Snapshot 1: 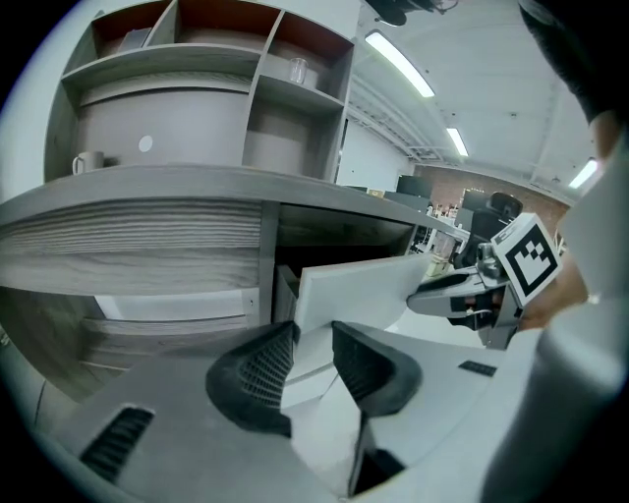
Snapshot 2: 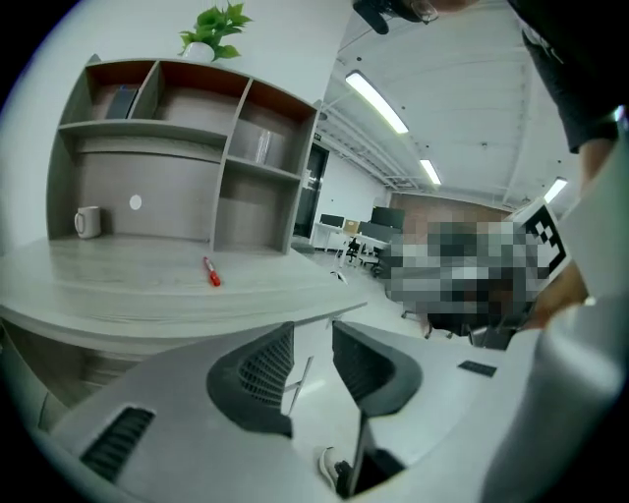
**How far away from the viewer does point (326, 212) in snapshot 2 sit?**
3.80 metres

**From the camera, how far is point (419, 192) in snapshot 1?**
1.85 metres

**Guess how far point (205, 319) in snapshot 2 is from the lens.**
0.16 metres

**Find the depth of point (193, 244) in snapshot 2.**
0.39 metres

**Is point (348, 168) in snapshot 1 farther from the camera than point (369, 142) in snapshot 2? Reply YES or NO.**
YES

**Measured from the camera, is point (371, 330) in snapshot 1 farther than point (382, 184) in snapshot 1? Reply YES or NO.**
NO

